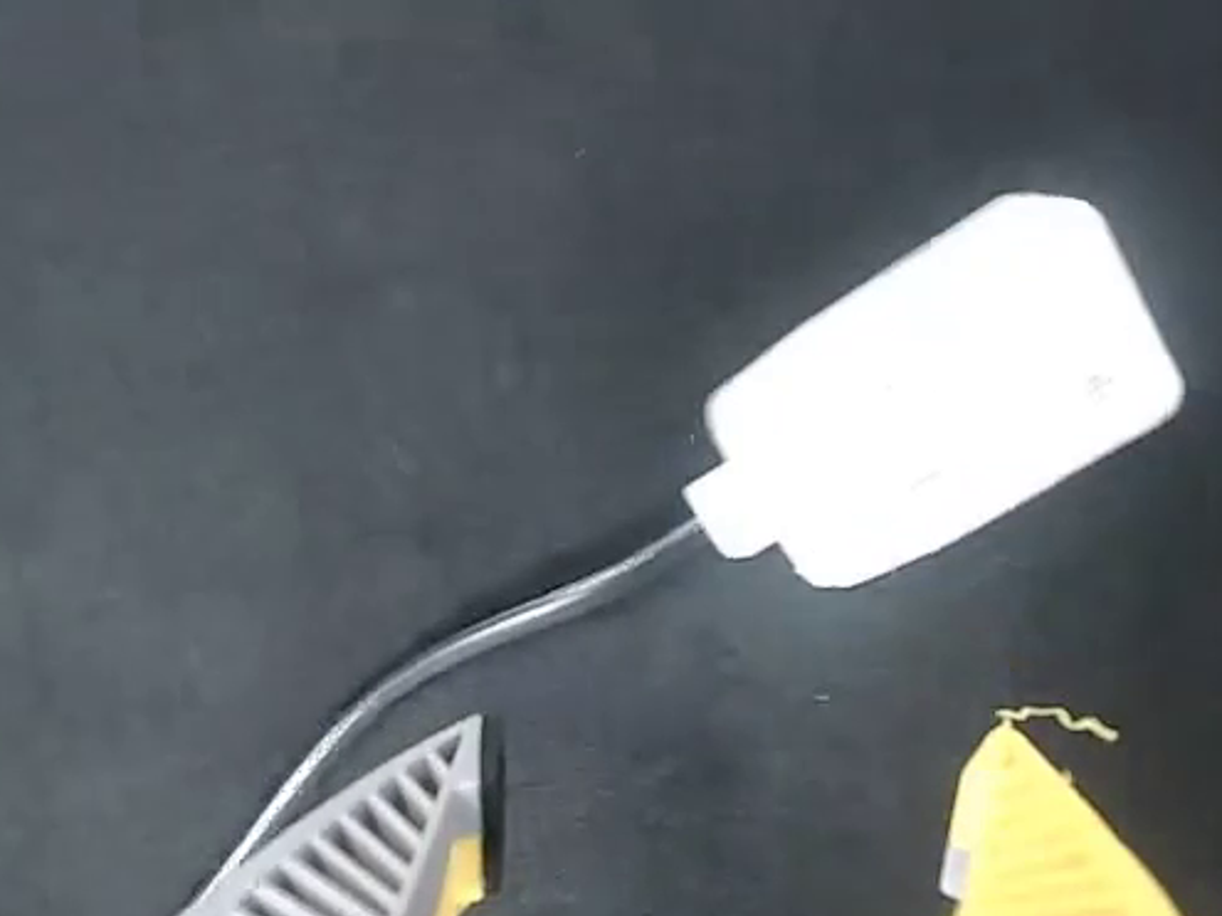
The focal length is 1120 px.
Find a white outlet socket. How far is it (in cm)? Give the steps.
Location: (931, 396)
Edge pixels: (855, 290), (987, 522)
Apparent size = sqrt((987 - 855)^2 + (522 - 290)^2) = 267 px
Real size: about 3.3 cm
Distance from the camera = focal length * real size / apparent size = 1120 * 3.3 / 267 = 13.8 cm
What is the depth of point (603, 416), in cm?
15.5
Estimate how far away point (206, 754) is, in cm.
17.8
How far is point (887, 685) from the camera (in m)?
0.169
